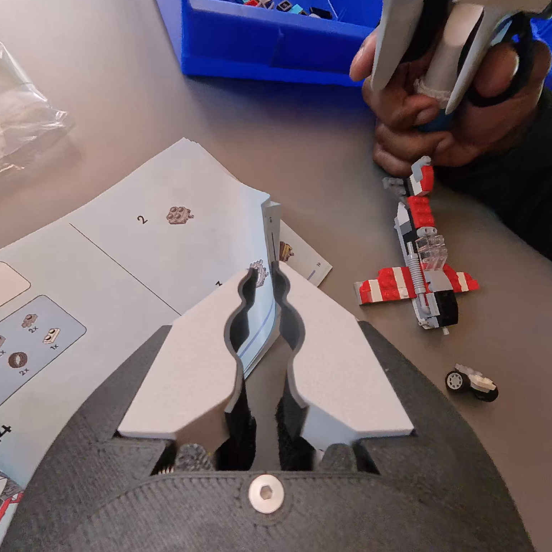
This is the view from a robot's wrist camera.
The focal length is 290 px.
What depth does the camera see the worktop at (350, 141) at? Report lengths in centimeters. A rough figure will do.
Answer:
~26 cm
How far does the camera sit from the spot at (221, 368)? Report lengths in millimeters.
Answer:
~77 mm
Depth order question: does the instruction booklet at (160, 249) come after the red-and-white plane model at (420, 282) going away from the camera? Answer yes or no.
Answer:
no
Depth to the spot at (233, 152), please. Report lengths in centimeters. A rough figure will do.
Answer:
~21 cm
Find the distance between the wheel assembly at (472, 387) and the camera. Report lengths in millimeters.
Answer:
~192 mm
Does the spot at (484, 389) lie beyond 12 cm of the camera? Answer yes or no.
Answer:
yes
